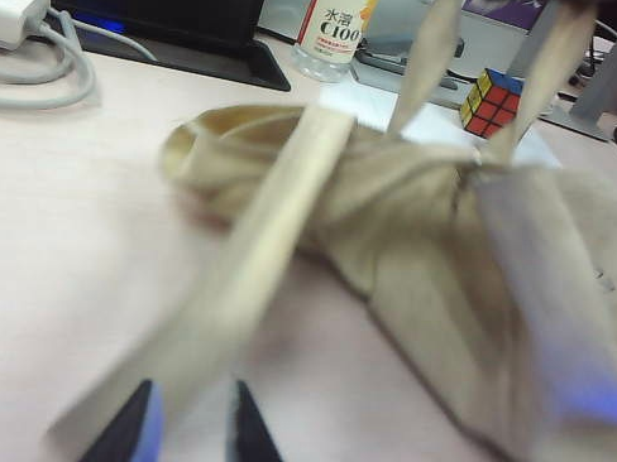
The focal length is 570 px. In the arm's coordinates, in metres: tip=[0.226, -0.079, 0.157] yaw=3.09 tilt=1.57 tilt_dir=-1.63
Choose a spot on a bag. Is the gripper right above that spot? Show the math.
Bag: at (473, 254)
Going straight down, the gripper lands: below the picture
Offset right in the picture ~ 0.152 m
Offset up in the picture ~ 0.179 m
Picture right, in the arm's axes = (cos(yaw), sin(yaw)) = (cos(3.09), sin(3.09)) = (-0.999, 0.052)
Picture up, in the arm's axes = (-sin(yaw), cos(yaw)) = (-0.052, -0.999)
Move = offset right * picture right + offset up * picture up = 0.152 * (-0.999, 0.052) + 0.179 * (-0.052, -0.999) = (-0.161, -0.171) m
Target = tip + move = (0.226, -0.079) + (-0.161, -0.171) = (0.065, -0.250) m
Distance to move = sqrt((-0.161)**2 + (-0.171)**2) = 0.235 m
Lined up (within 0.02 m)? 0.235 >= 0.02, so no
